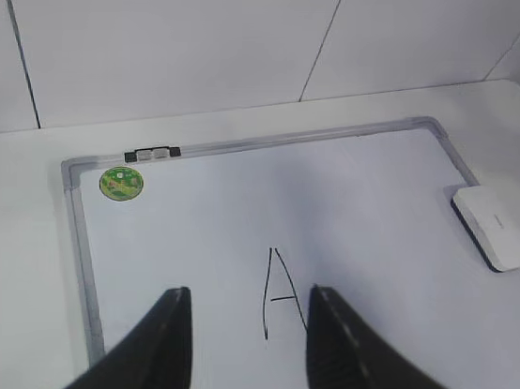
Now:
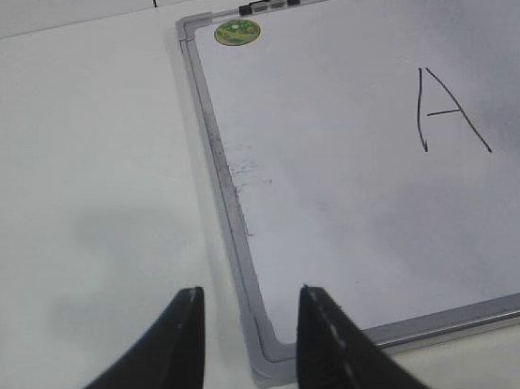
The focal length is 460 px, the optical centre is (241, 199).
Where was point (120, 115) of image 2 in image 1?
[0, 280]
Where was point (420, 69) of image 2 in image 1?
[270, 249]
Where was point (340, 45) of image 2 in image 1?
[211, 212]
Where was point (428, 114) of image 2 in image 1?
[271, 299]
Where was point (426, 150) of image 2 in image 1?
[266, 337]
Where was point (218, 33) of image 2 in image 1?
[103, 181]
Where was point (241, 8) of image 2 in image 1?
[127, 155]
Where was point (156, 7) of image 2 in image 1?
[39, 128]
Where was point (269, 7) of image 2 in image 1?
[153, 156]
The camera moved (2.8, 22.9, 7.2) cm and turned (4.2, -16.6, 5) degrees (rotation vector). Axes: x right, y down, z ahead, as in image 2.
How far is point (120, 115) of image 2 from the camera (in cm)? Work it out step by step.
In image 1: (0, 280)
Lens distortion: small
With the camera's turn undone = (0, 280) rotated by (-4.2, 16.6, -5) degrees = (157, 319)
Disparity in y = 319 - 115 = 204 px
Pixels from centre = 319 - 199 = 120 px
Depth = (focal length · move down - pixels from centre · move ahead) / disparity = (460 · 22.9 - 120 · 7.2) / 204 = (10534 - 864) / 204 = 9670 / 204 = 47.4 cm
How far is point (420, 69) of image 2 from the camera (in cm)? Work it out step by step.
In image 1: (270, 249)
Lens distortion: small
With the camera's turn undone = (270, 249) rotated by (-4.2, 16.6, -5) degrees = (418, 279)
Disparity in y = 279 - 69 = 210 px
Pixels from centre = 279 - 199 = 80 px
Depth = (focal length · move down - pixels from centre · move ahead) / disparity = (460 · 22.9 - 80 · 7.2) / 210 = (10534 - 576) / 210 = 9958 / 210 = 47.4 cm
